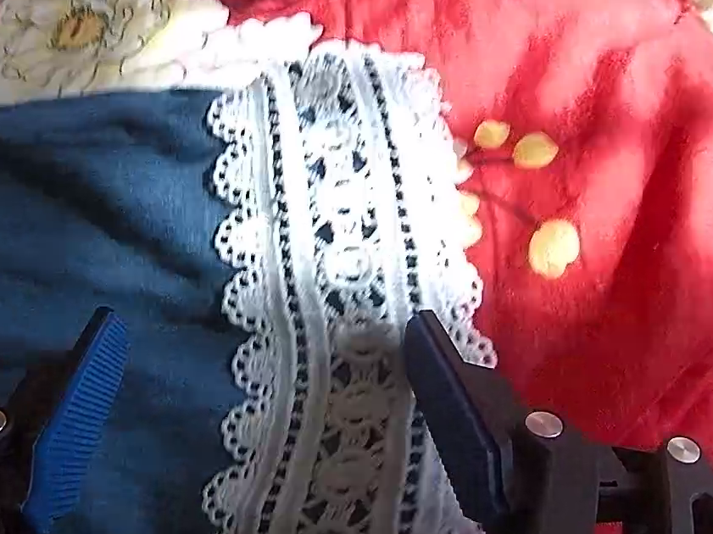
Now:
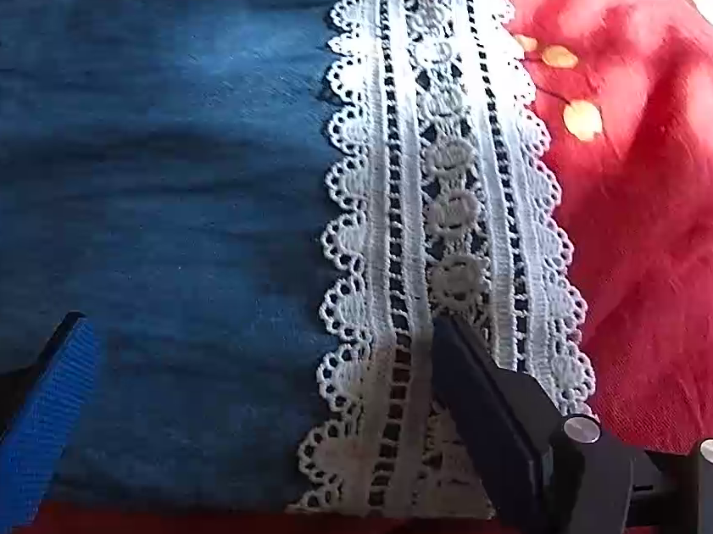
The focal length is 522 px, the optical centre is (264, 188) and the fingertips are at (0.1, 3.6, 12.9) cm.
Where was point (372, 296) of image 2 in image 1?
[255, 487]
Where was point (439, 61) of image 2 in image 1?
[347, 210]
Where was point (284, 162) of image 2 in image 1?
[186, 342]
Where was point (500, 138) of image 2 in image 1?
[419, 304]
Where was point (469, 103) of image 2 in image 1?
[381, 263]
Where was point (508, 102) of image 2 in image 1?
[432, 252]
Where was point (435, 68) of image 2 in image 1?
[341, 219]
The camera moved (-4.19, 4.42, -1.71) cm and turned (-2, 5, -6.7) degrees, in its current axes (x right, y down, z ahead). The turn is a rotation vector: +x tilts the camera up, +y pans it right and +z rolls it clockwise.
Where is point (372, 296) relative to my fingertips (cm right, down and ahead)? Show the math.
Same point in image 1: (255, 487)
Lens distortion: too large to triangulate
Depth ≈ 12.4 cm
Right of the camera = (x - centre x) × depth / focal length = (372 - 264) × 12.4 / 522 = 2.6 cm
Down from the camera = (y - centre y) × depth / focal length = (296 - 188) × 12.4 / 522 = 2.6 cm
Offset = (right, down, depth) - fingertips = (2.6, 2.6, 12.4) - (0.1, 3.6, 12.9) = (2.5, -1.0, -0.5) cm
Would closing now pinch that exact spot? maybe
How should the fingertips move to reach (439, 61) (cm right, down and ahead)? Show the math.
Same point in image 1: (347, 210)
Lens distortion: small
With the camera's turn undone = (347, 210) rotated by (2, -5, 6.7) degrees = (299, 198)
Parallax in x = 299 - 439 = -140 px
Pixels from centre = 299 - 264 = 35 px
Depth = (focal length × move right - pixels from centre × move ahead) / parallax = (522 × (-4.19) - 35 × (-1.71)) / (-140) = (-2187.18 - (-59.85)) / (-140) = -2127.33 / (-140) = 15.2 cm
Right of the camera ≈ 5.4 cm
Down from the camera ≈ -4.0 cm
Offset = (right, down, depth) - fingertips = (5.4, -4.0, 15.2) - (0.1, 3.6, 12.9) = (5.3, -7.6, 2.3) cm
Would closing now pinch that exact spot? no
